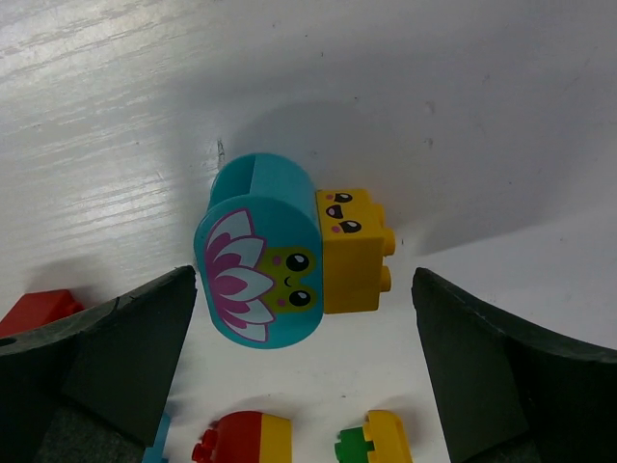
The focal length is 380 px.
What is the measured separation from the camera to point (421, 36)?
4.39 inches

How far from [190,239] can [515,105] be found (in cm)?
12.4

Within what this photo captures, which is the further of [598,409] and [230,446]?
[230,446]

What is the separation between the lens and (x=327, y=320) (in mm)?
173

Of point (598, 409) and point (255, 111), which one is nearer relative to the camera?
point (598, 409)

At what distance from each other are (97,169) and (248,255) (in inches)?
2.40

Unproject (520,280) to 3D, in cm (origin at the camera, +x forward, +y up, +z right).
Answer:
(16.8, -2.3, 9.1)

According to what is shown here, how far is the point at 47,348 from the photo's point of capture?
0.072 metres

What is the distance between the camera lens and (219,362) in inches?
7.17

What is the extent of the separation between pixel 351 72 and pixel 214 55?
0.135ft

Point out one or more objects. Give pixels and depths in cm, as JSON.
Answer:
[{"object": "yellow face-printed brick", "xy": [353, 246], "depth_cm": 11.5}, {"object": "lotus", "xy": [254, 259], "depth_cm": 11.5}]

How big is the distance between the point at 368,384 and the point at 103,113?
173 mm

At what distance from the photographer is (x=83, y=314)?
9.7 cm

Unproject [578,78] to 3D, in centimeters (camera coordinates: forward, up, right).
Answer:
(12.2, 4.9, 8.6)

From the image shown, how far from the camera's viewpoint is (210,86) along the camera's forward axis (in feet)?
0.377

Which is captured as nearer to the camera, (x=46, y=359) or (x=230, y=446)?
(x=46, y=359)

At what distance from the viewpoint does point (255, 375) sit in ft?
0.623

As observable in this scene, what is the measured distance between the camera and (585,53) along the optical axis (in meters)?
0.118
